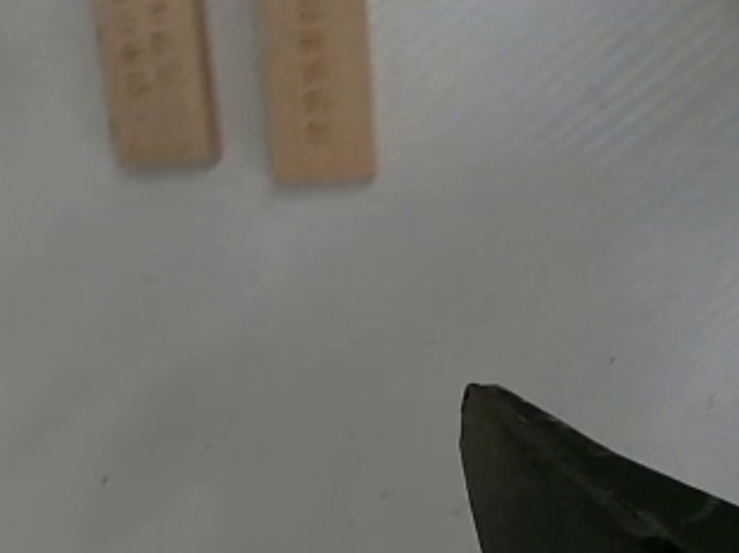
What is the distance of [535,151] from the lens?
8.96 inches

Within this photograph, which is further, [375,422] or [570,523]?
[375,422]

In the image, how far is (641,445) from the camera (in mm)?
242

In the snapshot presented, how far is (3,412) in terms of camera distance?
249 mm

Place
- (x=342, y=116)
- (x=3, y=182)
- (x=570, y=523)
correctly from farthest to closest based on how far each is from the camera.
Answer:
(x=3, y=182) → (x=342, y=116) → (x=570, y=523)

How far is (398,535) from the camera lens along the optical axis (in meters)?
0.251

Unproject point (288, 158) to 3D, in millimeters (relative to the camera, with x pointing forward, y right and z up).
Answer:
(217, -19, 27)

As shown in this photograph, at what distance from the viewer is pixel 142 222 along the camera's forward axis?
0.235 meters

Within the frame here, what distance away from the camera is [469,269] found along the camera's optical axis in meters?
0.235

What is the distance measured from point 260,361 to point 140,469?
0.048m

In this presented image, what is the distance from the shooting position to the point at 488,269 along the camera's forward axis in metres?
0.234

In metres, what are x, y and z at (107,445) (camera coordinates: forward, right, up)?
(0.249, -0.073, -0.048)

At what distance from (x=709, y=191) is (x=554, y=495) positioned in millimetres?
141

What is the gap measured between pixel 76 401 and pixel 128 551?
4.7cm

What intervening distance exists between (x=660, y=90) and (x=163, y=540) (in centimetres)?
17.4

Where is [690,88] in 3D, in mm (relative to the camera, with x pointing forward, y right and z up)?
(223, 73, 43)

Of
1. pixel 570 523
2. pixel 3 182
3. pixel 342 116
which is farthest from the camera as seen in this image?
pixel 3 182

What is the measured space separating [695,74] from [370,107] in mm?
74

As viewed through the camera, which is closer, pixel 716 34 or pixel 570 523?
pixel 570 523

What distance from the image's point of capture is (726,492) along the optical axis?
24.4 centimetres

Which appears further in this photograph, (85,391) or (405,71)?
(85,391)

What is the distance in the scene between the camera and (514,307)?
23.6 cm

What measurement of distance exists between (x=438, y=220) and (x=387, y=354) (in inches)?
1.45
